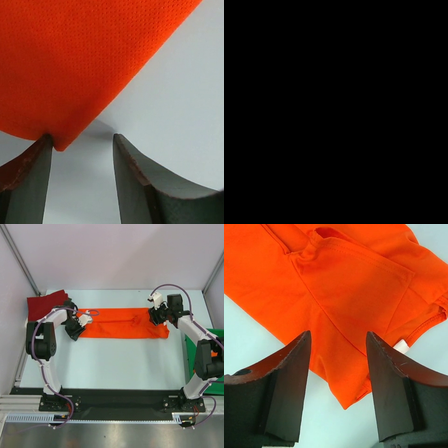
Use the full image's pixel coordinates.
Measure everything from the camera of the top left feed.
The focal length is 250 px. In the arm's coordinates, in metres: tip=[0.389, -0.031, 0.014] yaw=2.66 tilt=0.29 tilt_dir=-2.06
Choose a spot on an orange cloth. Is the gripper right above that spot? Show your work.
Orange cloth: at (36, 38)
Where the gripper would land: (80, 136)
Offset right in the image ≈ -0.018 m
Offset up in the image ≈ 0.063 m
Image right, in the arm's axes = (cos(yaw), sin(yaw)) = (cos(2.66), sin(2.66)) = (-0.886, 0.463)
Image up, in the arm's axes = (-sin(yaw), cos(yaw)) = (-0.463, -0.886)
Move = offset right * image right + offset up * image up = -0.018 * (-0.886, 0.463) + 0.063 * (-0.463, -0.886) = (-0.013, -0.064) m
Target = tip + move = (0.389, -0.031) + (-0.013, -0.064) = (0.376, -0.095) m
Distance to move = sqrt((-0.013)^2 + (-0.064)^2) = 0.065 m
Lined up (within 0.02 m)? 0.065 >= 0.02, so no
